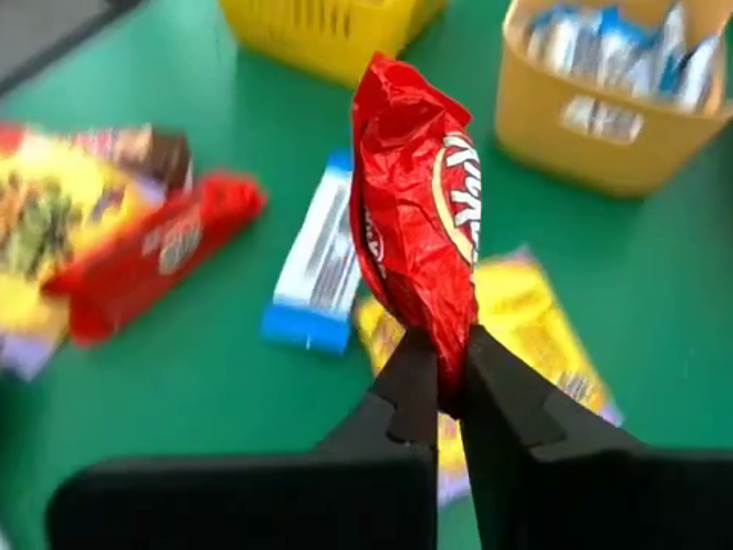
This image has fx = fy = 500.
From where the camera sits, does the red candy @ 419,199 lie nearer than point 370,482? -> No.
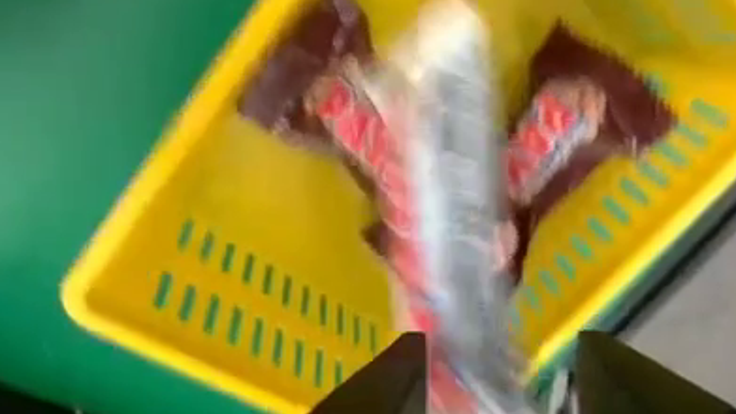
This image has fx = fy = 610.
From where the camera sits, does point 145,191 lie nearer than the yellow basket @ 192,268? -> Yes.
